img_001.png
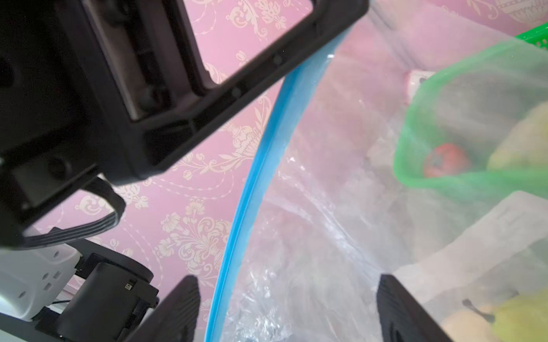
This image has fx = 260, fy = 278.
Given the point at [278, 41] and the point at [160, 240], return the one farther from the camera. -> The point at [160, 240]
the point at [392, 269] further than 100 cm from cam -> No
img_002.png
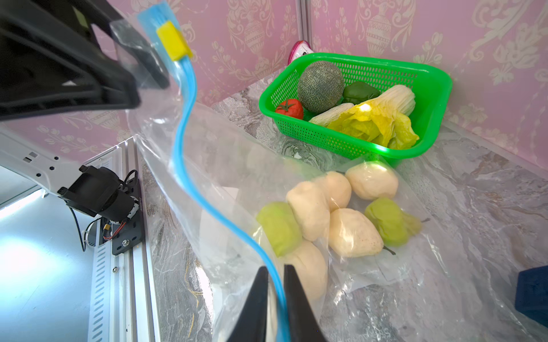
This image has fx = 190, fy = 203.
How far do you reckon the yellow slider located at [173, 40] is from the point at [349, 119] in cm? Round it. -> ~37 cm
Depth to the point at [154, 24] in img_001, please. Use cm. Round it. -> ~7 cm
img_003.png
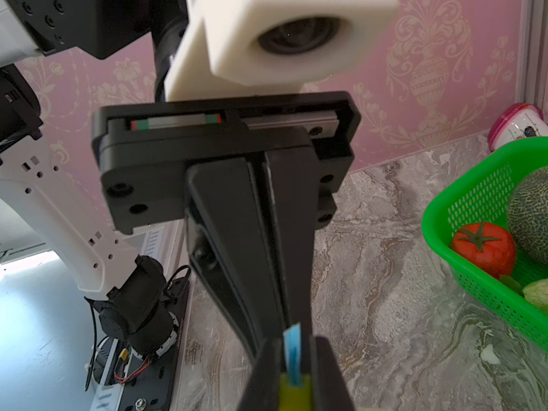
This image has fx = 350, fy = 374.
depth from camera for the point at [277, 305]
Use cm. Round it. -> ~11 cm
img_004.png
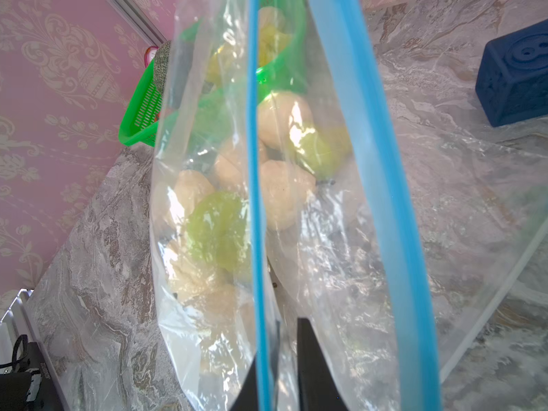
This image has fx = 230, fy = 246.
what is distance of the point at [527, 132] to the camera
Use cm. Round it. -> ~20 cm
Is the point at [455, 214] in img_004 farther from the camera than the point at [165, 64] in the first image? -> Yes
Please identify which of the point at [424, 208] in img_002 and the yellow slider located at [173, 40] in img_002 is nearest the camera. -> The yellow slider located at [173, 40] in img_002
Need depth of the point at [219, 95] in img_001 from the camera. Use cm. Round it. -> ~8 cm
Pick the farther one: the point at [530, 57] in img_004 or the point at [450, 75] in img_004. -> The point at [450, 75] in img_004
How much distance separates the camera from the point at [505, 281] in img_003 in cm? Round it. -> ~42 cm
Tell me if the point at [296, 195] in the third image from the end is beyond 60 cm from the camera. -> No
